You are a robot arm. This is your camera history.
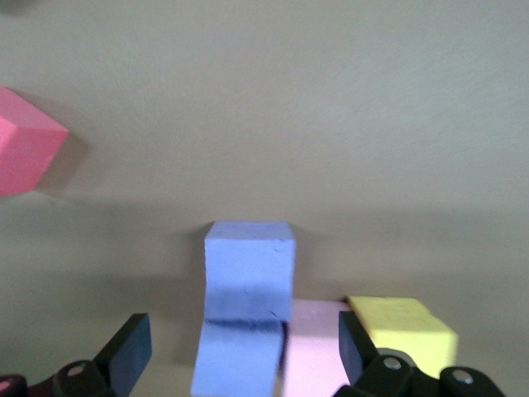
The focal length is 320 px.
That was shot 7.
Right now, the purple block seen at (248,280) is 57mm from the gripper tips.
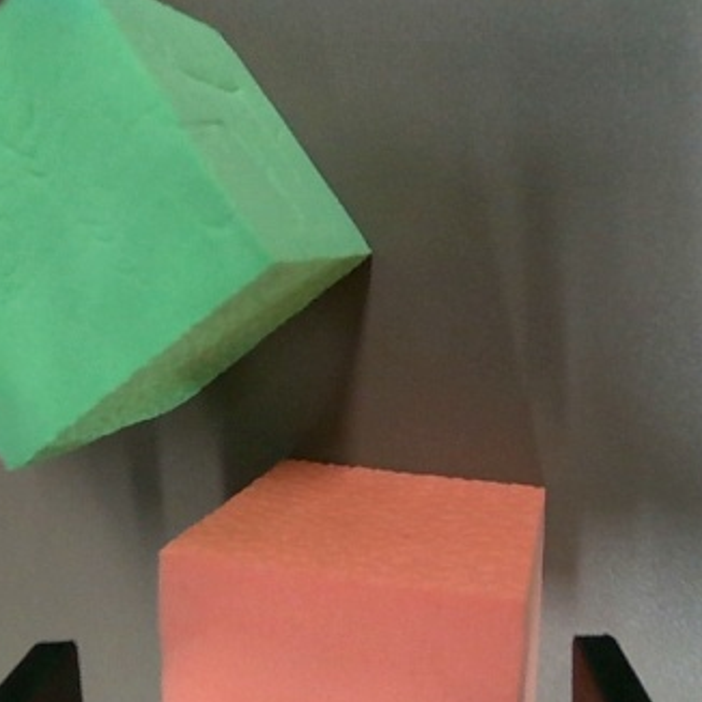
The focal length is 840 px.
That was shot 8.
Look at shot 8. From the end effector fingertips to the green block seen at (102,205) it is 95mm.
